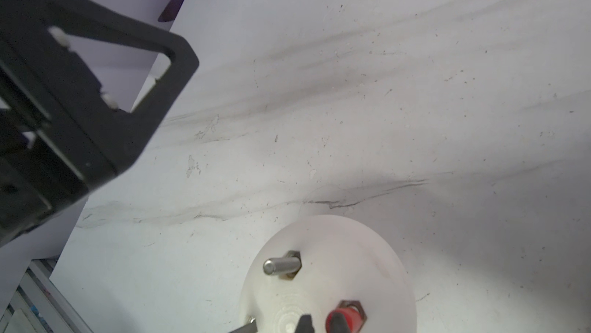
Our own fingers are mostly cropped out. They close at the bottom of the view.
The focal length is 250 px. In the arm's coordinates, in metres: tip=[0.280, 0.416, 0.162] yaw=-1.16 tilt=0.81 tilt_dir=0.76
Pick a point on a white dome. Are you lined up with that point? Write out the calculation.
White dome: at (350, 260)
Spot straight below the gripper: (371, 292)
Gap right in the picture ≈ 0.005 m, ignoring height (the point only appears left of the landing spot because of the viewpoint)
Gap up in the picture ≈ 0.023 m
Picture right, in the arm's axes = (cos(yaw), sin(yaw)) = (cos(-1.16), sin(-1.16)) = (0.399, -0.917)
Picture up, in the arm's axes = (-sin(yaw), cos(yaw)) = (0.917, 0.399)
Move = gap right × picture right + gap up × picture up = 0.005 × (0.399, -0.917) + 0.023 × (0.917, 0.399) = (0.023, 0.005) m
Target = tip + move = (0.280, 0.416) + (0.023, 0.005) = (0.303, 0.421) m
Distance to move = √(0.023² + 0.005²) = 0.024 m
Lined up (within 0.02 m)? 0.024 ≥ 0.02, so no
